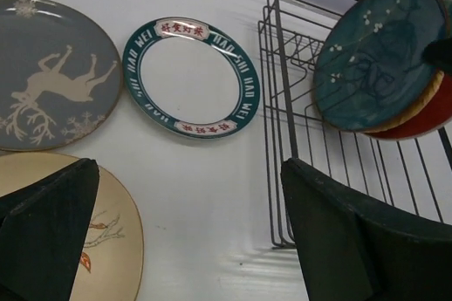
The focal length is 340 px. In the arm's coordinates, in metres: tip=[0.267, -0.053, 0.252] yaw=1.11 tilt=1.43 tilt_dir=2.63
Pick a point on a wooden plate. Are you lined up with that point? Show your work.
Wooden plate: at (110, 270)
Where the gripper would land if lowered vertically: (116, 259)
Error right in the picture ≈ -0.005 m
Error up in the picture ≈ -0.011 m
Picture right, in the arm's axes = (cos(yaw), sin(yaw)) = (cos(1.11), sin(1.11)) = (0.445, 0.896)
Picture up, in the arm's axes = (-sin(yaw), cos(yaw)) = (-0.896, 0.445)
Move = error right × picture right + error up × picture up = -0.005 × (0.445, 0.896) + (-0.011) × (-0.896, 0.445) = (0.008, -0.009) m
Goal = tip + move = (0.267, -0.053) + (0.008, -0.009) = (0.275, -0.062) m
Length of the move = √(0.008² + (-0.009)²) = 0.012 m
Lined up (within 0.02 m)? 0.012 < 0.02, so yes
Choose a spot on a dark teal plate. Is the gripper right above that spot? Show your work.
Dark teal plate: at (372, 74)
Where the gripper would land if lowered vertically: (116, 259)
Error right in the picture ≈ 0.304 m
Error up in the picture ≈ 0.238 m
Picture right, in the arm's axes = (cos(yaw), sin(yaw)) = (cos(1.11), sin(1.11)) = (0.445, 0.896)
Picture up, in the arm's axes = (-sin(yaw), cos(yaw)) = (-0.896, 0.445)
Move = error right × picture right + error up × picture up = 0.304 × (0.445, 0.896) + 0.238 × (-0.896, 0.445) = (-0.078, 0.378) m
Goal = tip + move = (0.267, -0.053) + (-0.078, 0.378) = (0.189, 0.325) m
Length of the move = √((-0.078)² + 0.378²) = 0.386 m
Lined up (within 0.02 m)? 0.386 ≥ 0.02, so no
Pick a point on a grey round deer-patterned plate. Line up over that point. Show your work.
Grey round deer-patterned plate: at (23, 75)
Where the gripper would land if lowered vertically: (116, 259)
Error right in the picture ≈ -0.133 m
Error up in the picture ≈ 0.193 m
Picture right, in the arm's axes = (cos(yaw), sin(yaw)) = (cos(1.11), sin(1.11)) = (0.445, 0.896)
Picture up, in the arm's axes = (-sin(yaw), cos(yaw)) = (-0.896, 0.445)
Move = error right × picture right + error up × picture up = -0.133 × (0.445, 0.896) + 0.193 × (-0.896, 0.445) = (-0.232, -0.033) m
Goal = tip + move = (0.267, -0.053) + (-0.232, -0.033) = (0.035, -0.086) m
Length of the move = √((-0.232)² + (-0.033)²) = 0.234 m
Lined up already (within 0.02 m)? 0.234 ≥ 0.02, so no
